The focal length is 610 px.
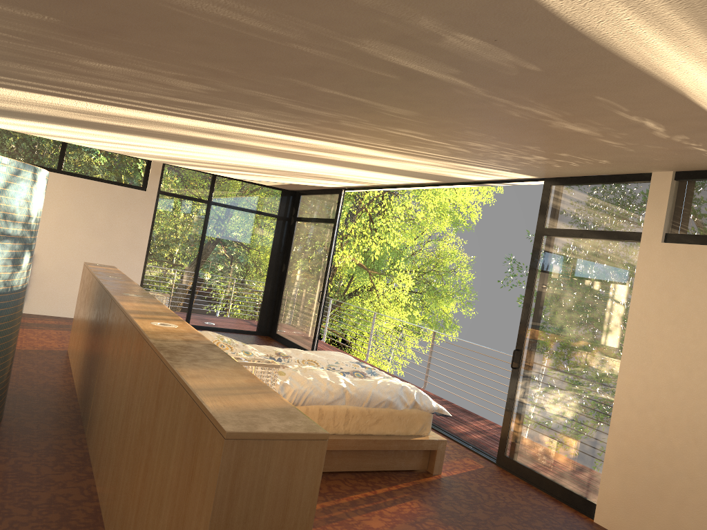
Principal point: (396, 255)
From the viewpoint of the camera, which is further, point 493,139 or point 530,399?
point 530,399

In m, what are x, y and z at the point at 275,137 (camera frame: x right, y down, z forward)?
(-0.64, -0.63, 3.25)

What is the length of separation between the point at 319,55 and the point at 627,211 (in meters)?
3.47

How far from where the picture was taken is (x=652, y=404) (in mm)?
3999

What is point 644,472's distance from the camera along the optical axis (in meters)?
3.97

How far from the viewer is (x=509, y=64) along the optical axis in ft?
5.10

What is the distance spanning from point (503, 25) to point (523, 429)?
426 centimetres

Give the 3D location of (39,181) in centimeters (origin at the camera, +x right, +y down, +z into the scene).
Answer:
(-231, -48, 395)

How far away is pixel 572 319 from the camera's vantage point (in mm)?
4732

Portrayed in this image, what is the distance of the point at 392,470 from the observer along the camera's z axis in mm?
4533

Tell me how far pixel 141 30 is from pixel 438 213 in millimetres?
17199

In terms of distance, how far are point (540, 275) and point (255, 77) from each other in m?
3.72

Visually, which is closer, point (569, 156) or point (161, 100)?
point (161, 100)

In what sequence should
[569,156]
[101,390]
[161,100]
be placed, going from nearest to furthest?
[161,100], [569,156], [101,390]

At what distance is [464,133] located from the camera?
280cm

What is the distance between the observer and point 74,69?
1.82 m

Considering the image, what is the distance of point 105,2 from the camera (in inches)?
47.8

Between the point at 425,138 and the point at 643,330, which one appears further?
the point at 643,330

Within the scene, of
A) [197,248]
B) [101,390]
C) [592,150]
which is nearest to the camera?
[592,150]

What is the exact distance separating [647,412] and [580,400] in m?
0.60

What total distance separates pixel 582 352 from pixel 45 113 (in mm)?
3763

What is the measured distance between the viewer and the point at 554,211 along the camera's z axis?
5080 mm

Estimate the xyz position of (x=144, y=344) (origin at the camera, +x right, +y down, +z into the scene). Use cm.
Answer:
(-117, 41, 285)
